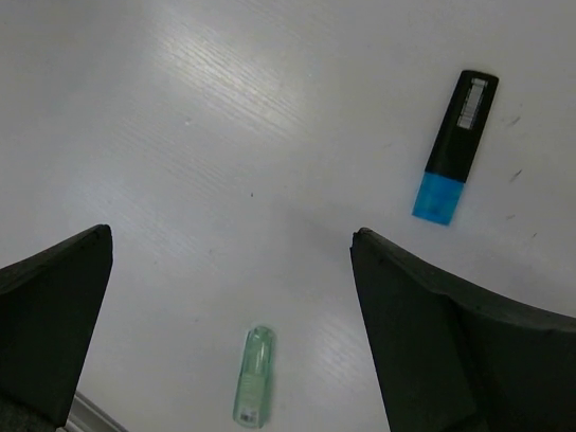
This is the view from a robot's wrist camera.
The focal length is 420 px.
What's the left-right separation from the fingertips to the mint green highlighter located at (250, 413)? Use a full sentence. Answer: I need to move sideways to line up with the mint green highlighter, and the move is 0.9 cm to the right.
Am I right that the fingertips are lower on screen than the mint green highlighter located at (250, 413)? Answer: No.
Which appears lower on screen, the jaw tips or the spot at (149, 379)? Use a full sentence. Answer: The spot at (149, 379) is lower in the image.
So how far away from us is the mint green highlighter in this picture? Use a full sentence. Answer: The mint green highlighter appears at a camera distance of 33.5 cm.
